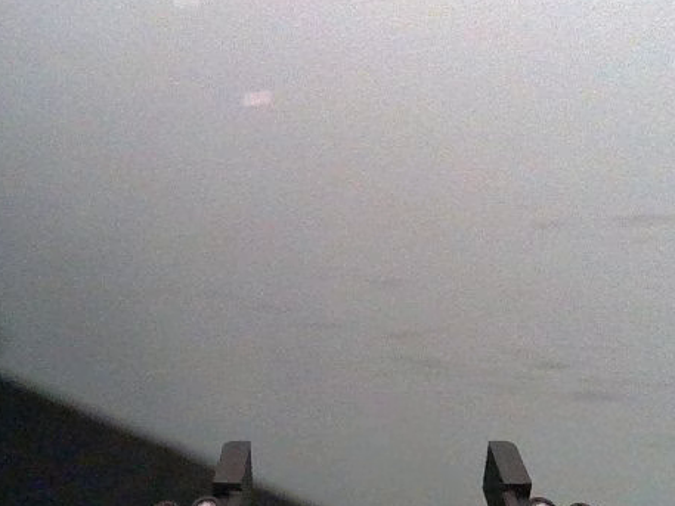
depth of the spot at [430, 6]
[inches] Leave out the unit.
16.0
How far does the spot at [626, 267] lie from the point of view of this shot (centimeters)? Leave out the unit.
36.0
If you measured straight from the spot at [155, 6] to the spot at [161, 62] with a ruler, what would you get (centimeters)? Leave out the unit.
5.0
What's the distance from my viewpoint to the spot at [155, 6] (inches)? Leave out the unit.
21.4
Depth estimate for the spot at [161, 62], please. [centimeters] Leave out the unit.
54.8
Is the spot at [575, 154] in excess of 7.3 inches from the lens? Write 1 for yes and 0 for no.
1
